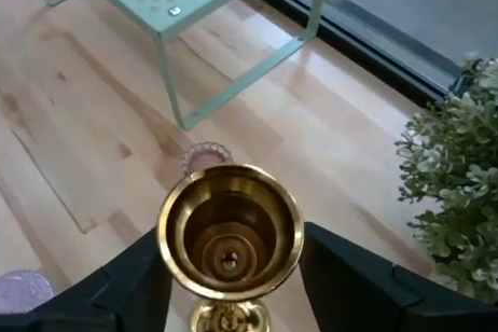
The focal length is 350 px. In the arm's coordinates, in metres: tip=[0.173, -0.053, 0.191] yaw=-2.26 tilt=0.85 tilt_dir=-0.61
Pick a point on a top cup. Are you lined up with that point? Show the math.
Top cup: at (229, 236)
Where the gripper would land if lowered straight down: (244, 242)
Offset right in the image ~ -0.005 m
Offset up in the image ~ 0.001 m
Image right, in the arm's axes = (cos(yaw), sin(yaw)) = (cos(-2.26), sin(-2.26)) = (-0.636, -0.772)
Image up, in the arm's axes = (-sin(yaw), cos(yaw)) = (0.772, -0.636)
Move = offset right * image right + offset up * image up = -0.005 * (-0.636, -0.772) + 0.001 * (0.772, -0.636) = (0.004, 0.003) m
Target = tip + move = (0.173, -0.053) + (0.004, 0.003) = (0.177, -0.050) m
Distance to move = sqrt(0.004**2 + 0.003**2) = 0.005 m
Lined up (within 0.02 m)? 0.005 < 0.02, so yes
